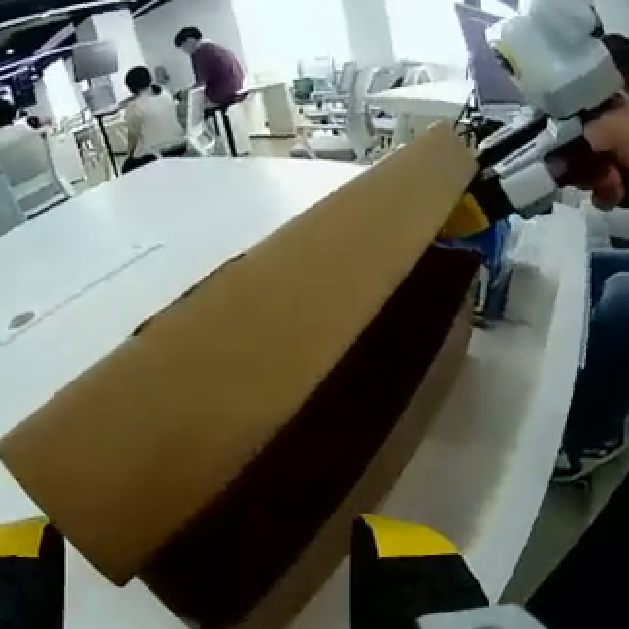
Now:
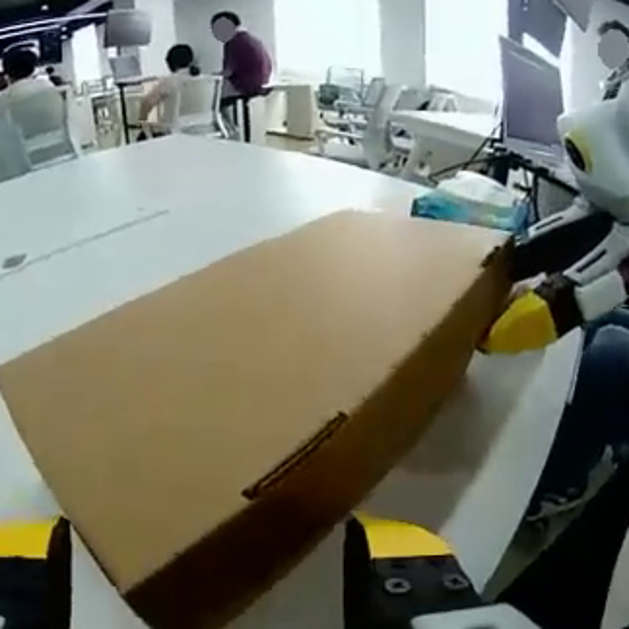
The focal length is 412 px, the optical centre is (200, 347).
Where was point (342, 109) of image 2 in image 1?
[320, 100]
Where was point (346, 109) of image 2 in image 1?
[323, 100]
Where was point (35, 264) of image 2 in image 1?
[45, 320]
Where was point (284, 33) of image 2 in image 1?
[248, 37]
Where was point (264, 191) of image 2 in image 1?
[254, 205]
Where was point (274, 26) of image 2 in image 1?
[238, 30]
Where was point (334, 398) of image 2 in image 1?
moved
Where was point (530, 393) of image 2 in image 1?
[542, 367]
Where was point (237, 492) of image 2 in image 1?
moved
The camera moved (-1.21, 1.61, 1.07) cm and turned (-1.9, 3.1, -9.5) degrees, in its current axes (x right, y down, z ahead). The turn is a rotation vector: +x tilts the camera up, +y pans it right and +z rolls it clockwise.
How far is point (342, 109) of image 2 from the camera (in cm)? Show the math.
Same point in image 1: (320, 100)
Lens distortion: too large to triangulate
Depth by eye ~ 322.6 cm
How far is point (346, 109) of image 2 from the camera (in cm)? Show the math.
Same point in image 1: (323, 100)
Lens distortion: too large to triangulate
Depth by eye ~ 319.4 cm
